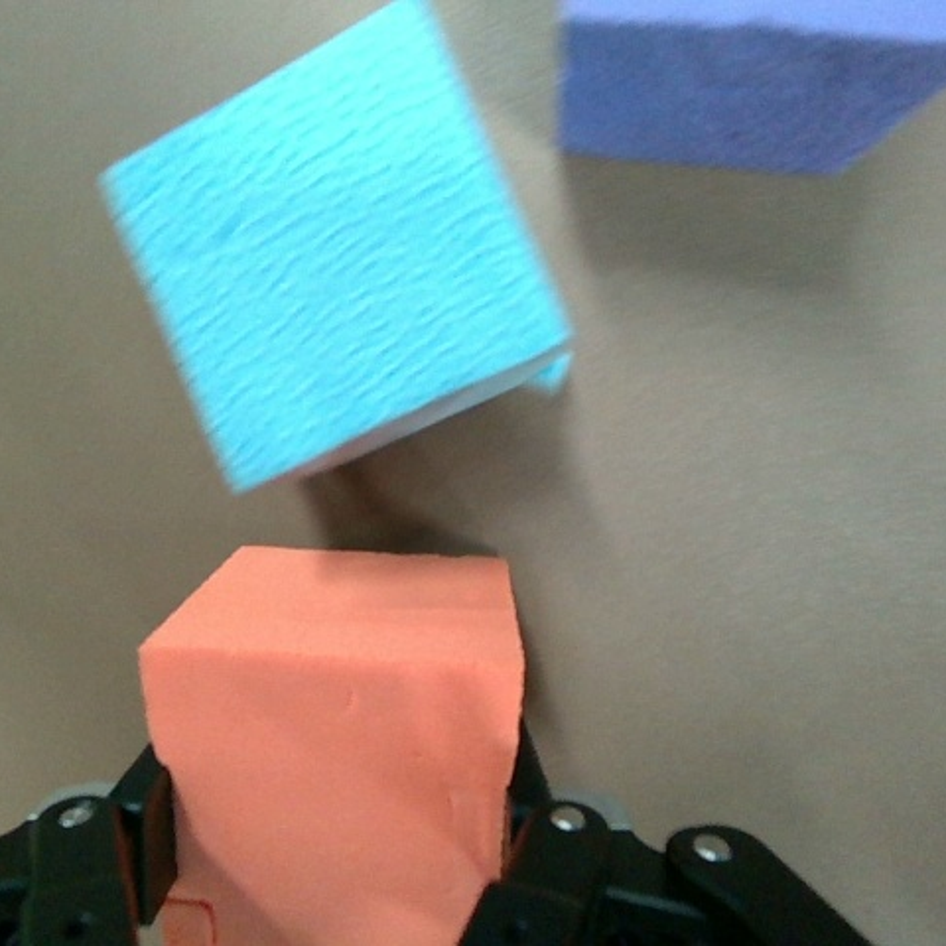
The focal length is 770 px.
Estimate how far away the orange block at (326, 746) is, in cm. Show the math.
Physical size ≈ 5.8 cm
Endpoints: (154, 746), (515, 746)
Apparent size = 515 − 154 = 361 px
Depth = focal length × physical size ÷ apparent size = 770 × 5.8 ÷ 361 = 12.4 cm
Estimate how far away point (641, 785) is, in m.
0.176
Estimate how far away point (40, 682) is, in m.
0.203
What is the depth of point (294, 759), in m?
0.121
